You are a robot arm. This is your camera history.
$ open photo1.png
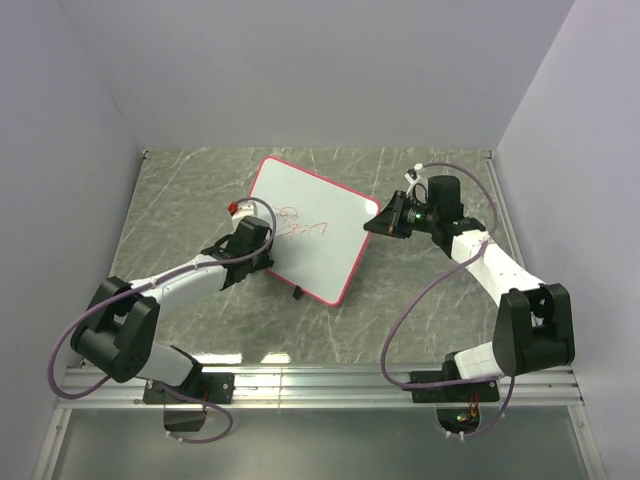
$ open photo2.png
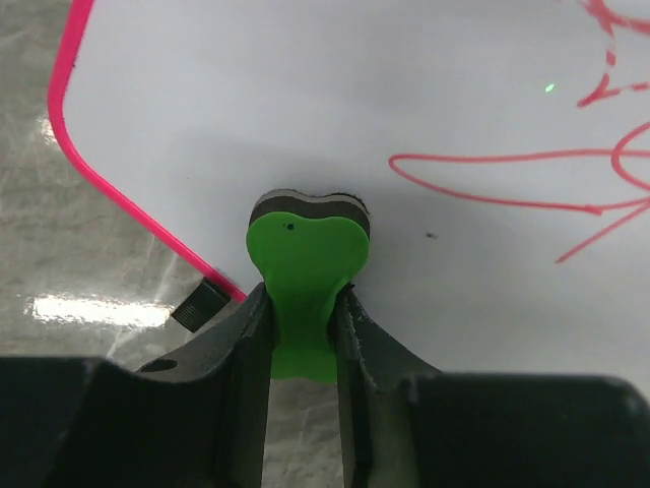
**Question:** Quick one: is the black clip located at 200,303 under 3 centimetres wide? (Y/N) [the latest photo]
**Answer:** Y

